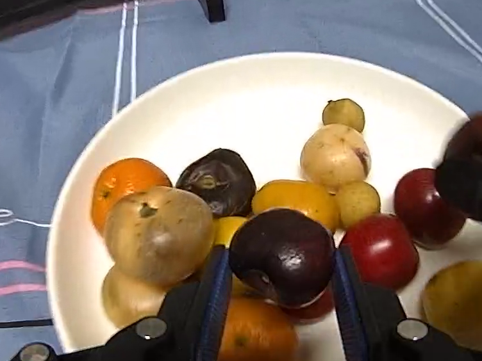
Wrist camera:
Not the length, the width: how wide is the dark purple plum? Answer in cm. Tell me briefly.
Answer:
Looks like 3.1 cm.
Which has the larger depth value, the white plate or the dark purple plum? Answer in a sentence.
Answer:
The white plate is farther.
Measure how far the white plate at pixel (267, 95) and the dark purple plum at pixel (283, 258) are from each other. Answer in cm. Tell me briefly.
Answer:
Looks like 17.1 cm.
